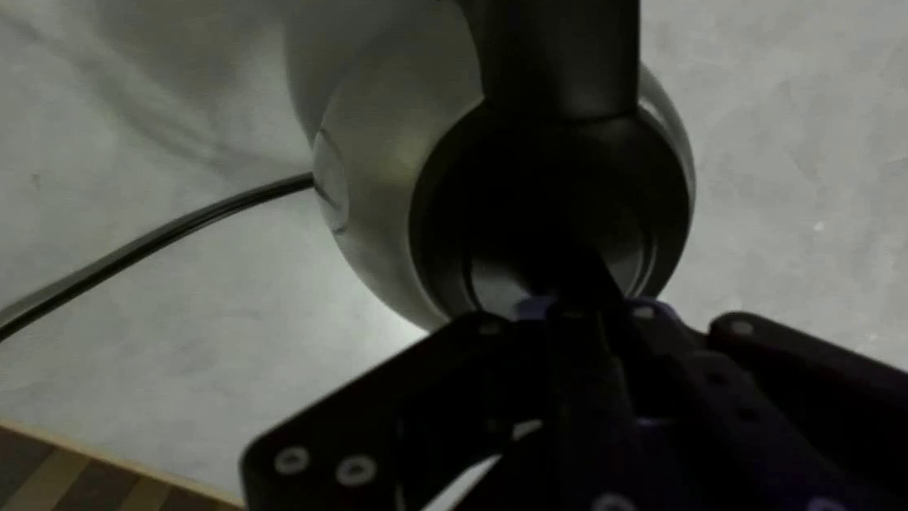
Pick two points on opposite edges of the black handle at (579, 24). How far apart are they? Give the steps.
Physical span ≈ 4.4 cm
Edge pixels: (477, 24), (639, 24)
Span in pixels = 639 - 477 = 162 px
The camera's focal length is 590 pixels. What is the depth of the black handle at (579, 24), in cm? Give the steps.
Distance from the camera = focal length × physical span / span in pixels = 590 × 4.4 / 162 = 16.0 cm
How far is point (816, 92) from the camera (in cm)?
41.8
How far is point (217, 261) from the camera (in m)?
0.382
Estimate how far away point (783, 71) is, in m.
0.410
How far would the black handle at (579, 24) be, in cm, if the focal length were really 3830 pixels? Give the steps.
Distance from the camera = focal length × physical span / span in pixels = 3830 × 4.4 / 162 = 104.0 cm
